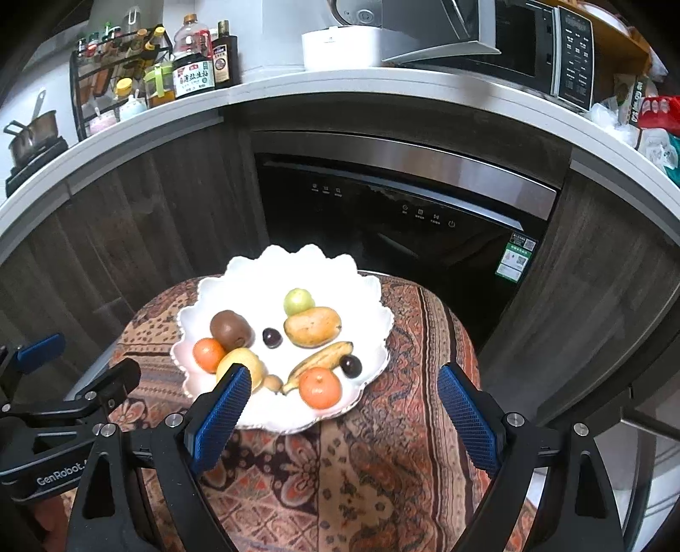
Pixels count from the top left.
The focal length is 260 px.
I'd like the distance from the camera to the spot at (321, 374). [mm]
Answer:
273
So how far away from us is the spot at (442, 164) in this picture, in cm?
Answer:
33.3
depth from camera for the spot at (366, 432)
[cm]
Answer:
27.2
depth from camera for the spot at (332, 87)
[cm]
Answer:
30.6
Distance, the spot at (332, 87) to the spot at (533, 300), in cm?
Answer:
48.4
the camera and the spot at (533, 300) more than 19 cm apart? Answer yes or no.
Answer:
yes
